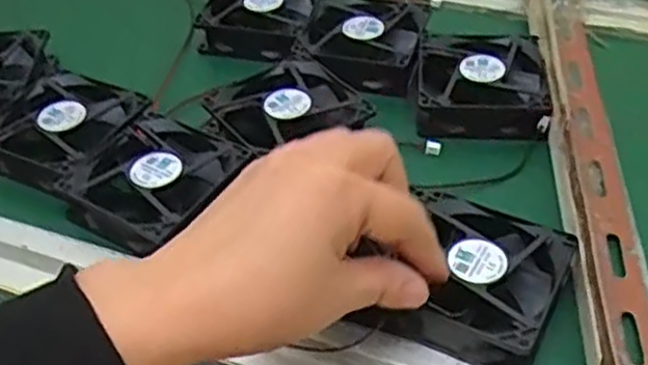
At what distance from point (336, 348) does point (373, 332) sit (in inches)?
0.73

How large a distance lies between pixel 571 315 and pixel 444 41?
209mm

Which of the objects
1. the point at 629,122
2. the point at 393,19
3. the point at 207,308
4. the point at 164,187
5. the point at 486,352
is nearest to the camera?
the point at 207,308

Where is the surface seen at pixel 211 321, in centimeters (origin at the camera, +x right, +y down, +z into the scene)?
(-4.0, 5.0, 27.4)

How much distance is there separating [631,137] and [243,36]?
26.9cm

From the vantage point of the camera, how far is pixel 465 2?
58.6 cm

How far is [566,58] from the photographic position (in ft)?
1.696

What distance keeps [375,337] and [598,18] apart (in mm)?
326

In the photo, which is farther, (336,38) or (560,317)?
(336,38)

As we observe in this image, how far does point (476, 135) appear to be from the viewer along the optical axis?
46.7 cm

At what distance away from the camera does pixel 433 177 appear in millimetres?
441

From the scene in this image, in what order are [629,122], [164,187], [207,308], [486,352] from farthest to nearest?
[629,122] > [164,187] > [486,352] > [207,308]

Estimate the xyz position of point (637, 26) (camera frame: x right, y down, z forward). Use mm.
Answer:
(225, -112, 548)

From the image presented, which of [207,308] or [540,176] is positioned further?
[540,176]

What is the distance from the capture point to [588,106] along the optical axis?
1.604ft

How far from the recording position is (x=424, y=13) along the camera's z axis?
1.755ft

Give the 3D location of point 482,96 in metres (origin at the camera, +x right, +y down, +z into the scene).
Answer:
(0.097, -0.053, 0.470)

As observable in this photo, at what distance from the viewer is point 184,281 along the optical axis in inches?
10.85

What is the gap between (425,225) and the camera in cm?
32.4

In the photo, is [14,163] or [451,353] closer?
[451,353]

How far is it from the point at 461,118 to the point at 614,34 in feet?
0.526

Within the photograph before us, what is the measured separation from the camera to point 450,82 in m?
0.477

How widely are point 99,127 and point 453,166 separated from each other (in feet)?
0.702
